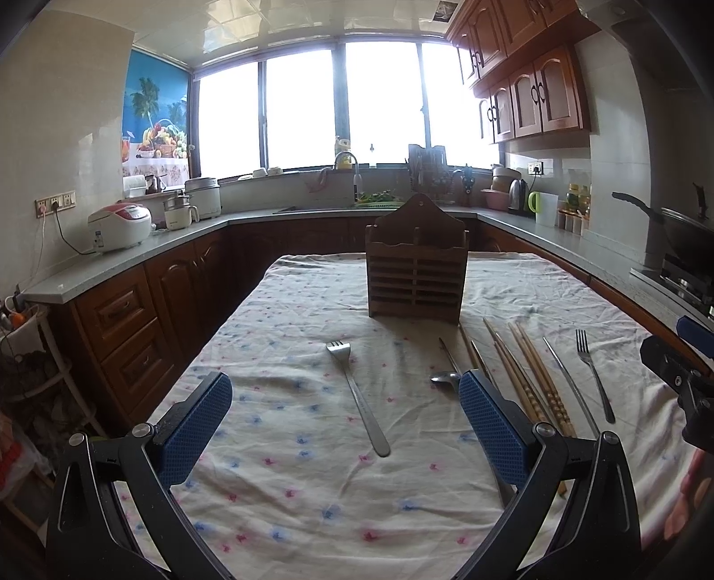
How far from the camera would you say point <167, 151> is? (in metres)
1.635

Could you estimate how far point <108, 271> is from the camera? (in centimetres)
66.0

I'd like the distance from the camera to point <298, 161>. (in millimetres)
2033

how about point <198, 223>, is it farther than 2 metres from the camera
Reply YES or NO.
NO.

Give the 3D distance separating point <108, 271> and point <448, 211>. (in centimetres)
155.0

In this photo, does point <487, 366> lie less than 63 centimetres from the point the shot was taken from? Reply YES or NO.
YES.

